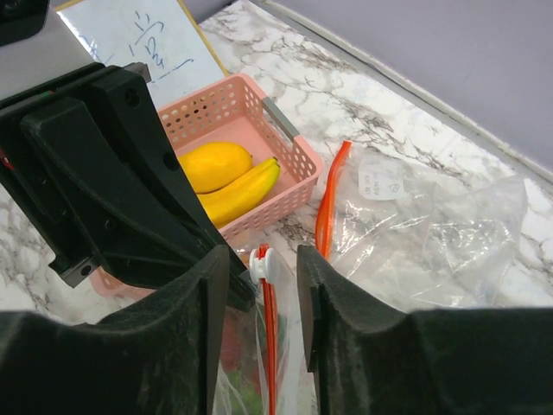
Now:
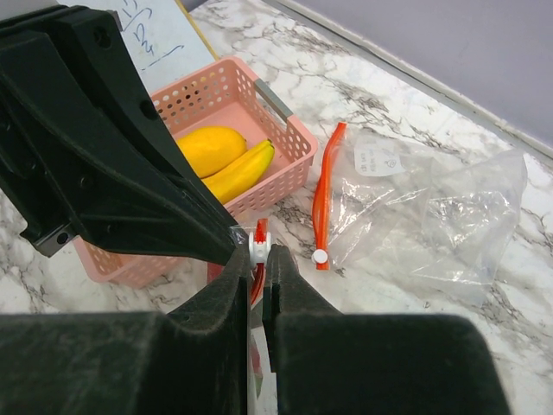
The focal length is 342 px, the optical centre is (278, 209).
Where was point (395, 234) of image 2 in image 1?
[396, 255]
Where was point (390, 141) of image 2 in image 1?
[394, 162]
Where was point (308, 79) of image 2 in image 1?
[315, 95]
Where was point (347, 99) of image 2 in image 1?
[353, 117]
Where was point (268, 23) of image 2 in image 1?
[277, 38]
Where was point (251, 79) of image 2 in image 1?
[259, 97]
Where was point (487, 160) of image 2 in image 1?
[489, 185]
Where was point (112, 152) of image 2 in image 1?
[133, 201]
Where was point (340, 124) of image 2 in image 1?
[345, 142]
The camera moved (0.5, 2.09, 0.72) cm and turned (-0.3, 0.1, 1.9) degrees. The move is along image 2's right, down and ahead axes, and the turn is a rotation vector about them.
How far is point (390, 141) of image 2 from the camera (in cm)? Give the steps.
Same point in image 1: (394, 162)
Lens distortion: small
Corrected for the turn = (394, 162) rotated by (0.3, -0.1, -1.9) degrees = (392, 156)
Disparity in y = 156 − 141 = 15 px
Pixels from centre = 156 − 209 = -53 px
Depth = (focal length × move down − pixels from centre × move ahead) / disparity = (342 × 2.09 − (-53) × 0.72) / 15 = (714.78 − (-38.16)) / 15 = 752.94 / 15 = 50.2 cm
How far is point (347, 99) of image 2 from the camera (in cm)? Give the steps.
Same point in image 1: (353, 117)
Lens distortion: small
Corrected for the turn = (353, 117) rotated by (0.3, -0.1, -1.9) degrees = (349, 113)
Disparity in y = 113 − 99 = 14 px
Pixels from centre = 113 − 209 = -96 px
Depth = (focal length × move down − pixels from centre × move ahead) / disparity = (342 × 2.09 − (-96) × 0.72) / 14 = (714.78 − (-69.12)) / 14 = 783.9 / 14 = 56.0 cm
